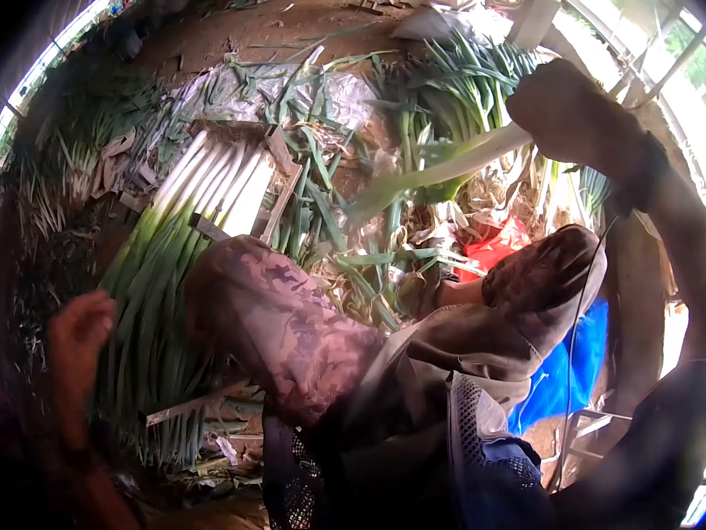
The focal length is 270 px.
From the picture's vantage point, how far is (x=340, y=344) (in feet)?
1.471

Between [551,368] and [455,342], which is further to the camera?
[551,368]

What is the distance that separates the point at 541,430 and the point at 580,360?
30.0 centimetres

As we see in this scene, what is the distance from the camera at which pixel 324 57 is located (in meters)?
1.114

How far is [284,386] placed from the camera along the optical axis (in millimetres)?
364

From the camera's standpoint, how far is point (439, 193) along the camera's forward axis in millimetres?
532

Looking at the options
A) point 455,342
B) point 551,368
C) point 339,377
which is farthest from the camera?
point 551,368

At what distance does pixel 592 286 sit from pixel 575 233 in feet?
0.308

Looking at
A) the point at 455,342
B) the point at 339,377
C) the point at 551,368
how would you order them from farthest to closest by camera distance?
the point at 551,368 > the point at 455,342 > the point at 339,377

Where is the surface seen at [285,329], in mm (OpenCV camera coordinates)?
(-99, 94, 378)

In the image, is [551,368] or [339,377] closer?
[339,377]

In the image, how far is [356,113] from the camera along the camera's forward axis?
975 millimetres

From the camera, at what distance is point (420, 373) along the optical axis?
40.4cm

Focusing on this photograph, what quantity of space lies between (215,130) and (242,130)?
0.332ft

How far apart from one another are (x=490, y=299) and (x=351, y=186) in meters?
0.578

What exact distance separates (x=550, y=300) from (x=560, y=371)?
1.605 ft

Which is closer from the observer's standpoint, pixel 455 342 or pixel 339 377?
pixel 339 377

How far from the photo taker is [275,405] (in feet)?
1.246

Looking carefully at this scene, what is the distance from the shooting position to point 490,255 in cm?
75.2

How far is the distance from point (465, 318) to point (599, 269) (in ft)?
0.901

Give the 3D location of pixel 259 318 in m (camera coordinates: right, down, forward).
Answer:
(-0.127, 0.072, 0.347)

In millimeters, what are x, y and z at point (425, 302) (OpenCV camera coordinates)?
(208, 109, 762)

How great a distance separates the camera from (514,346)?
1.280ft
